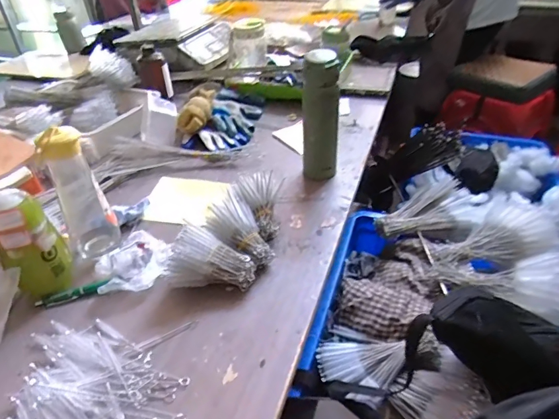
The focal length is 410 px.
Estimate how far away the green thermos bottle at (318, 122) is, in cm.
71.5
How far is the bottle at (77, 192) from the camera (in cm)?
60.3
